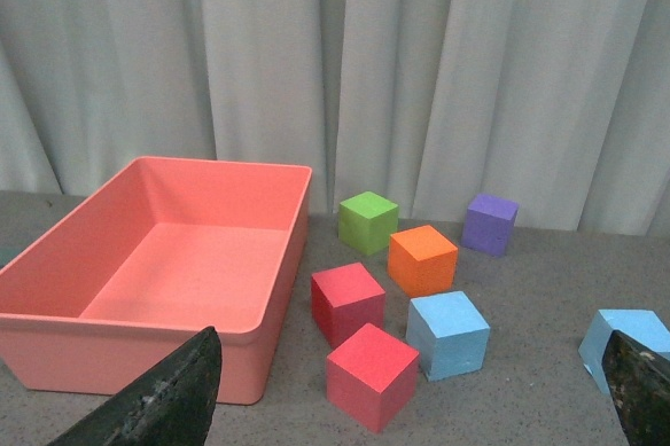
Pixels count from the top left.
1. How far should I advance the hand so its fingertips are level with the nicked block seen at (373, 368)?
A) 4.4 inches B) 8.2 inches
B
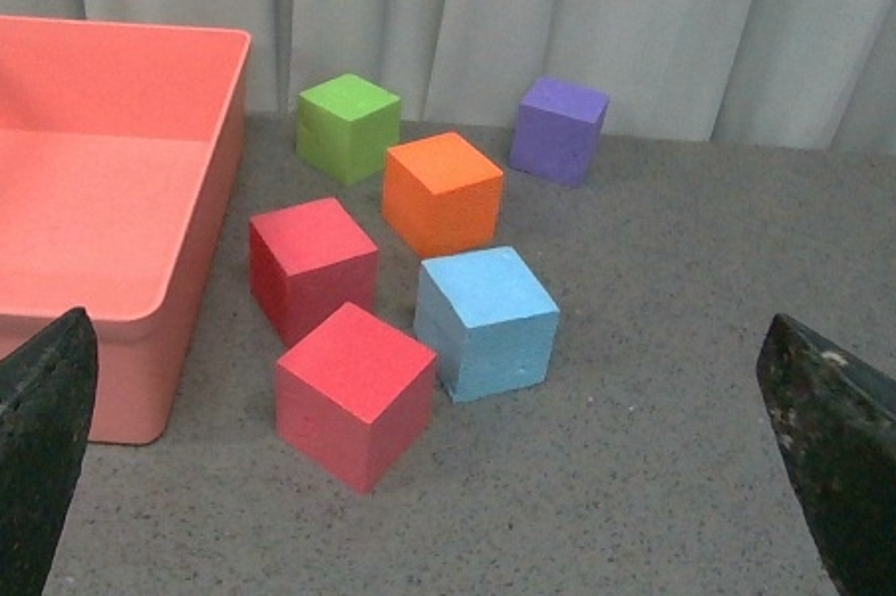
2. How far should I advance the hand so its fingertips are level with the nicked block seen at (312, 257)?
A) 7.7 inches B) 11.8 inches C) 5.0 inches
B
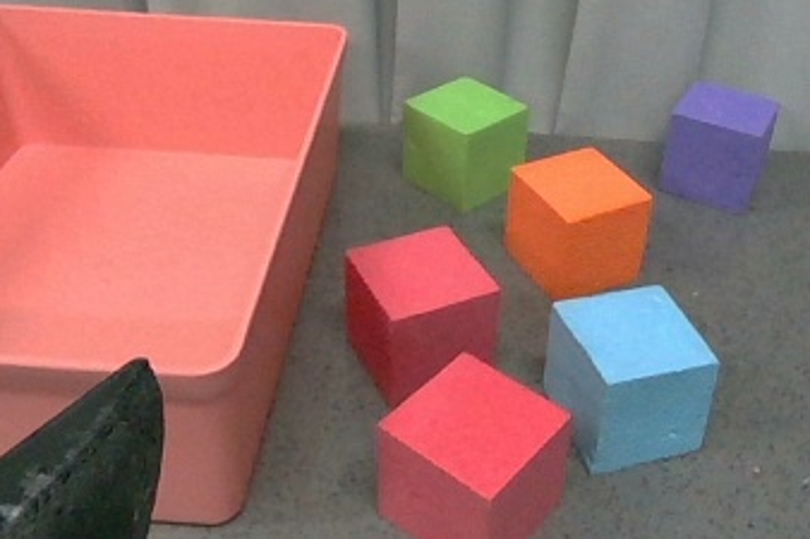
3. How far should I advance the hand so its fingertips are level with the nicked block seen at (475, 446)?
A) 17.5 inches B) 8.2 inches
B
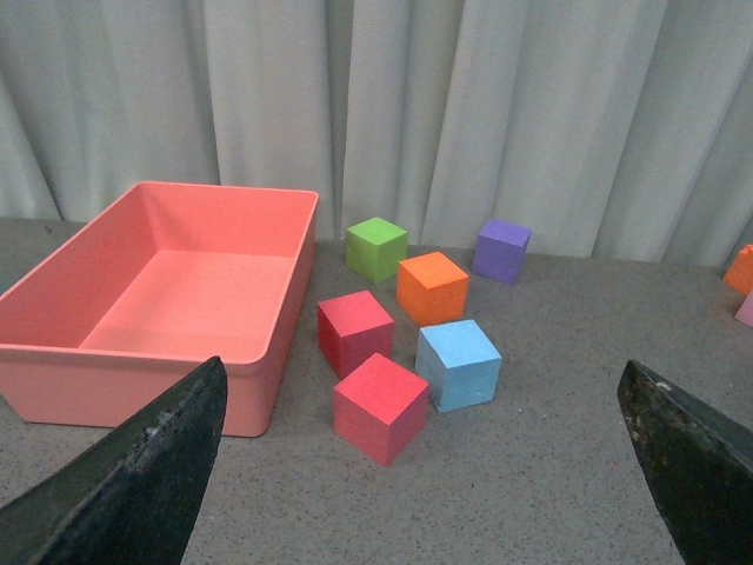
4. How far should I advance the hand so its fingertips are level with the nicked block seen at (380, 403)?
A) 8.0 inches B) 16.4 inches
A
